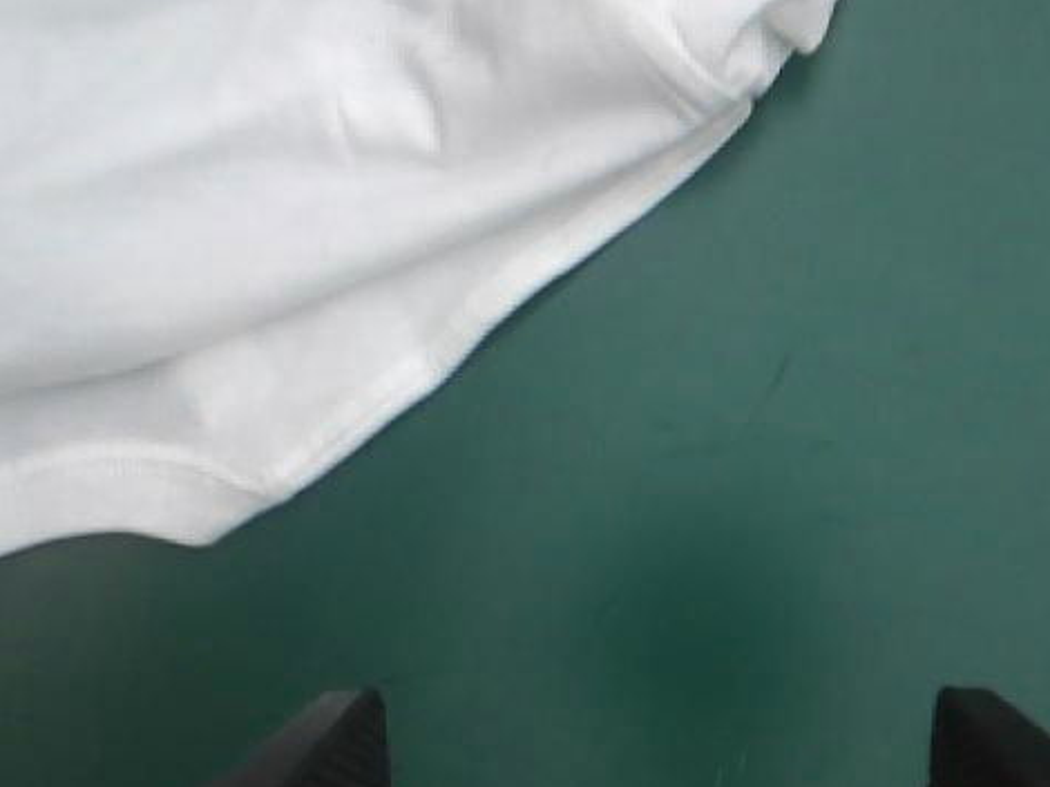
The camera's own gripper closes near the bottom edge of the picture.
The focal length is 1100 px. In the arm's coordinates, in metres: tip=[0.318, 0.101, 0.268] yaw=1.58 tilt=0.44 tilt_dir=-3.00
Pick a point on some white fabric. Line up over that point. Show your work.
White fabric: at (231, 222)
Going straight down, the gripper lands at: (680, 639)
Offset right in the image ~ -0.125 m
Offset up in the image ~ 0.112 m
Image right, in the arm's axes = (cos(yaw), sin(yaw)) = (cos(1.58), sin(1.58)) = (-0.009, 1.000)
Image up, in the arm's axes = (-sin(yaw), cos(yaw)) = (-1.000, -0.009)
Move = offset right * image right + offset up * image up = -0.125 * (-0.009, 1.000) + 0.112 * (-1.000, -0.009) = (-0.111, -0.126) m
New position = tip + move = (0.318, 0.101) + (-0.111, -0.126) = (0.207, -0.025) m
Length of the move = sqrt((-0.111)**2 + (-0.126)**2) = 0.168 m
Already lined up (within 0.02 m)? 0.168 >= 0.02, so no
